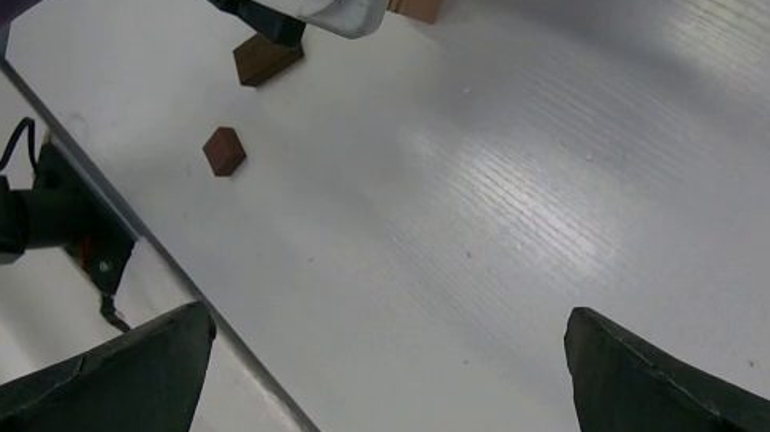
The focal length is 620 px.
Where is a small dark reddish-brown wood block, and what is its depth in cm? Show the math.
Location: (225, 152)
Opposite edges: (215, 131), (233, 172)
Span in the image = √((233 - 215)² + (172 - 131)²) = 45 px
Actual span ≈ 3.5 cm
Distance = focal length × actual span / span in the image = 620 × 3.5 / 45 = 48.2 cm
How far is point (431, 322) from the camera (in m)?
0.41
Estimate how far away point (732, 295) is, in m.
0.30
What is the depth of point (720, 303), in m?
0.30
